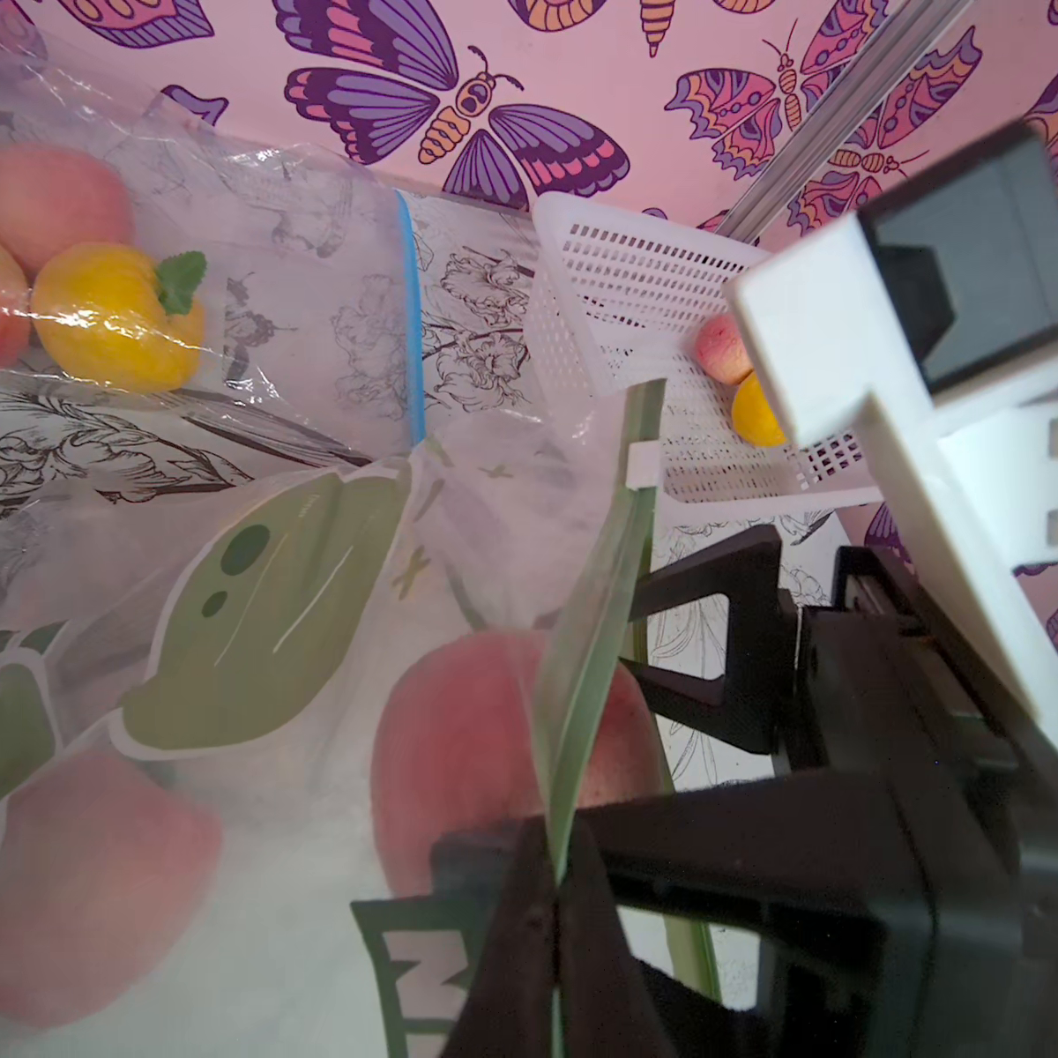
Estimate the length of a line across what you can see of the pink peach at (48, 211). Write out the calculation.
Actual span ≈ 5.8 cm
Edges: (26, 143), (61, 251)
Apparent span = √((61 − 26)² + (251 − 143)²) = 114 px
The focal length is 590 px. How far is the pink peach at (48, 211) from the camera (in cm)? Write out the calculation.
Distance from the camera = focal length × actual span / apparent span = 590 × 5.8 / 114 = 30.0 cm
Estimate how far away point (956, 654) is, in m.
0.12
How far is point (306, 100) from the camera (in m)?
0.47
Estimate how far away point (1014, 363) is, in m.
0.09
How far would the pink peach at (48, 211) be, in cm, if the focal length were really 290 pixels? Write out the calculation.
Distance from the camera = focal length × actual span / apparent span = 290 × 5.8 / 114 = 14.8 cm
